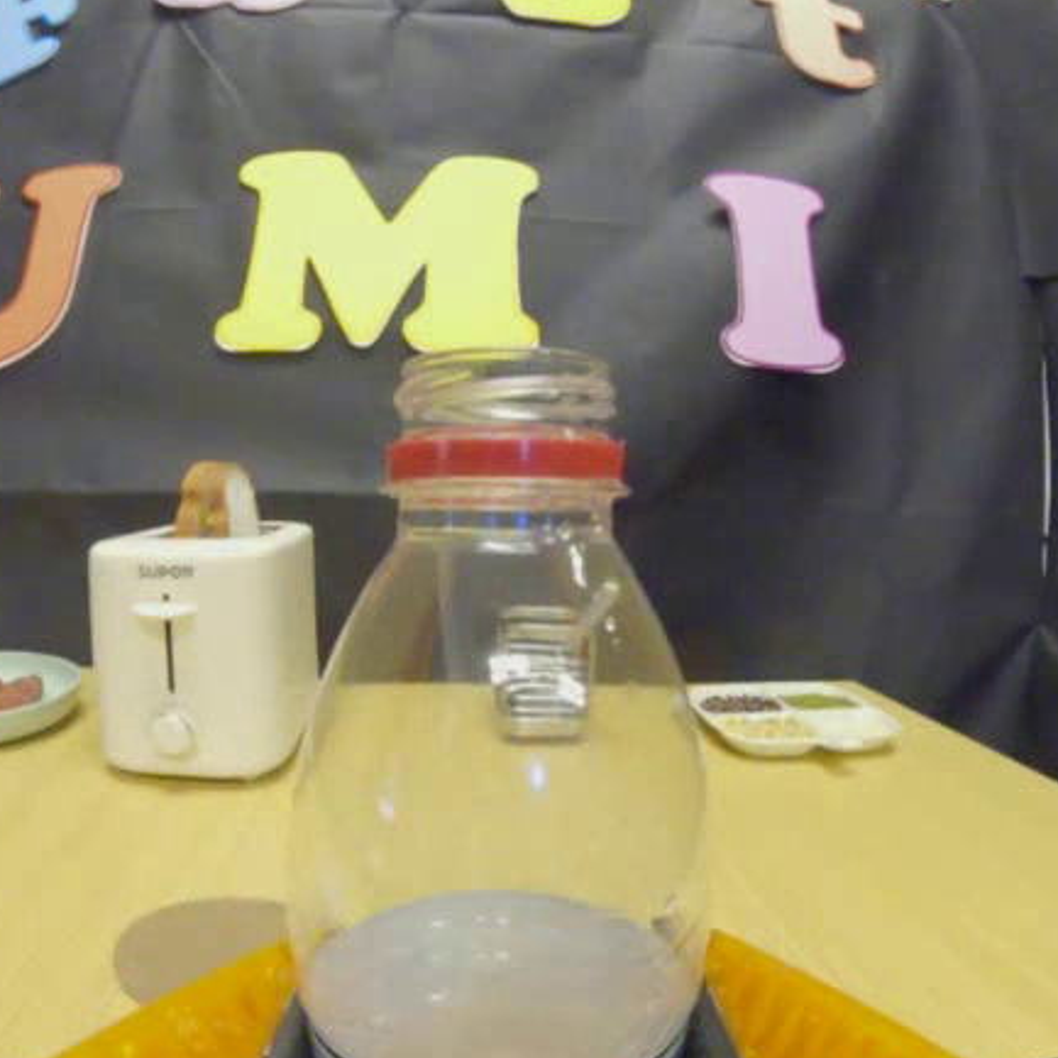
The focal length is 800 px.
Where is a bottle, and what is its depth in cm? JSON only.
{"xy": [499, 910], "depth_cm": 9.3}
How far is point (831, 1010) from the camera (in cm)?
10.3
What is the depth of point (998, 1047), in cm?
22.0
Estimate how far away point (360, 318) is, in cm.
76.0
